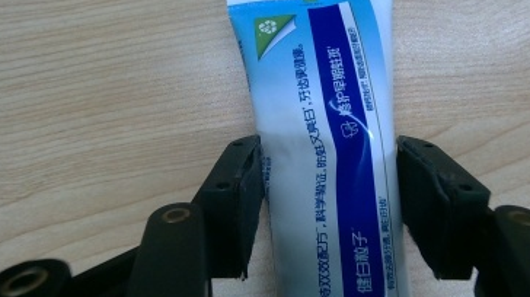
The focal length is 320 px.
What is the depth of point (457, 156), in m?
0.112
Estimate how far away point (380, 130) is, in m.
0.090
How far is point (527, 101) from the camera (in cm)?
11.2
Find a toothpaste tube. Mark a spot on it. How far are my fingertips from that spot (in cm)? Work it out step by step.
Where the fingertips would meet: at (325, 163), depth ≈ 11.4 cm
Toothpaste tube: at (312, 29), depth ≈ 10.2 cm
Forward = object depth − fingertip depth = 10.2 − 11.4 = -1.2 cm
Right of the fingertips ≈ -0.5 cm
Down from the fingertips ≈ -4.4 cm
Straight-line distance = √(forward² + right² + down²) = √((-1.2)² + (-0.5)² + (-4.4)²) = 4.6 cm
